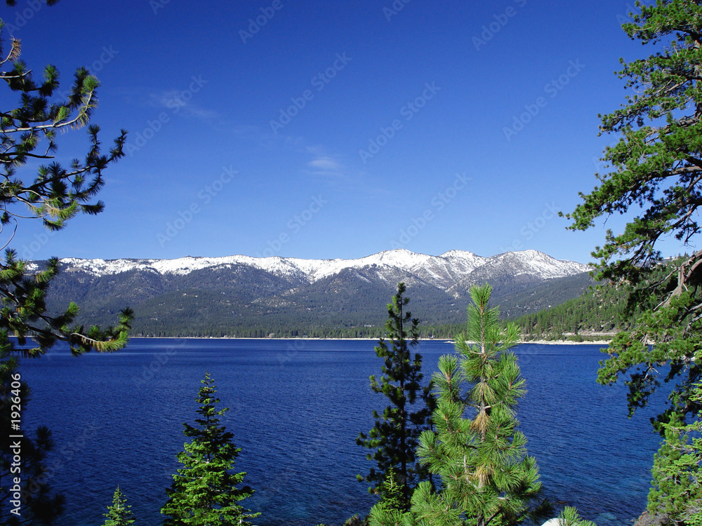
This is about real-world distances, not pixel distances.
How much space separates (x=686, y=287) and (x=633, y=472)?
106 ft

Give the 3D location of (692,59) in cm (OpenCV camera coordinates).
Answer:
(801, -477, 1084)

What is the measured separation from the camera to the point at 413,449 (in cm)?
2227

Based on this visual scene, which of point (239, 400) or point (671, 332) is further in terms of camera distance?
point (239, 400)

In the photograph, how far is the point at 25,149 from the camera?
7.68 metres

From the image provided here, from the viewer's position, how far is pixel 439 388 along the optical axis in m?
8.20

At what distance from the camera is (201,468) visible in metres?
16.3

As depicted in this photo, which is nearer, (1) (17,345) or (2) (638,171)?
(1) (17,345)

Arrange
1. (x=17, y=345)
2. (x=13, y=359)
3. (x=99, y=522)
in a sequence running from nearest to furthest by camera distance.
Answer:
(x=13, y=359) → (x=17, y=345) → (x=99, y=522)

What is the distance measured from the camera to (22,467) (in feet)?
21.6

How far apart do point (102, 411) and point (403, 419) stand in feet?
178

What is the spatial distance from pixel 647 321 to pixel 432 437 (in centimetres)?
616

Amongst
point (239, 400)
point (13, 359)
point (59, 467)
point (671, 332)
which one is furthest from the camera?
point (239, 400)

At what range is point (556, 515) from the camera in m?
25.8

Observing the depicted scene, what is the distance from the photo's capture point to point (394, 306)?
24.5 metres

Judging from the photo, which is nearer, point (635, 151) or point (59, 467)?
point (635, 151)

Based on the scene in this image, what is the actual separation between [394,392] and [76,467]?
30.2 m

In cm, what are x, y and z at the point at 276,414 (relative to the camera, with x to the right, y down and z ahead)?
(-945, 1931, 5894)

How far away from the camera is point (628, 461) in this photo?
38.1 metres

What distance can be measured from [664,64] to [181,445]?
4534cm

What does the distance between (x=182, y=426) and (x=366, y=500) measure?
26.9 meters

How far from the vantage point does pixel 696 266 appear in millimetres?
11109

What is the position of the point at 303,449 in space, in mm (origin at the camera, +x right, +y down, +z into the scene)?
(-4396, 17292, 42844)
